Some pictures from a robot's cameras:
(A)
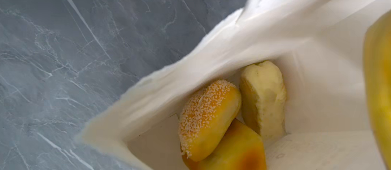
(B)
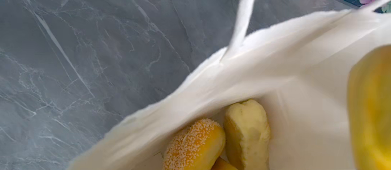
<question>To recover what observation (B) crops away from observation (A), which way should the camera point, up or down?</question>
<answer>Down</answer>
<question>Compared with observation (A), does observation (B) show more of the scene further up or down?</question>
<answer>Up</answer>
